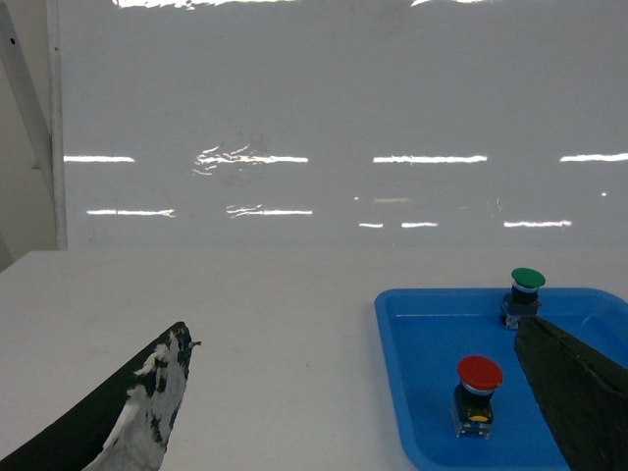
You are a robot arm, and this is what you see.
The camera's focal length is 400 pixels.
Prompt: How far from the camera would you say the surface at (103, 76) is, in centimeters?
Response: Maybe 66.3 cm.

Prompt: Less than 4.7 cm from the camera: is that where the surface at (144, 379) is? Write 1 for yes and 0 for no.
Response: 0

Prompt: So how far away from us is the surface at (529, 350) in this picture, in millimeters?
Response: The depth is 96 mm.

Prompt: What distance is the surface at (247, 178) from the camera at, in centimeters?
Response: Somewhere near 69.2 cm.

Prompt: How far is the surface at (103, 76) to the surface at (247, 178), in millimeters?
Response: Best guess: 294 mm.

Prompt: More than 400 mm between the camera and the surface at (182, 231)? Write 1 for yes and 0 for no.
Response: 1

